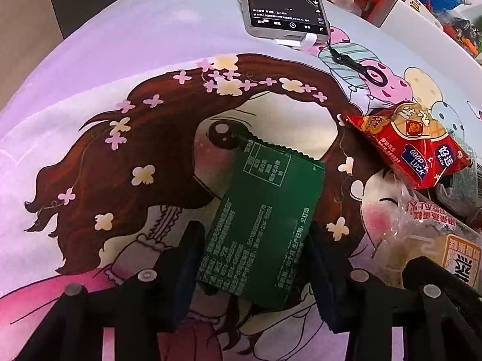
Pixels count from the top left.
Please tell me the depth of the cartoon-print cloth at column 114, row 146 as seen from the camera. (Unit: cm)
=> roughly 12.4 cm
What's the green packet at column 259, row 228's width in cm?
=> roughly 3.9 cm
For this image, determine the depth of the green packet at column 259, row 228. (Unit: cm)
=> roughly 10.4 cm
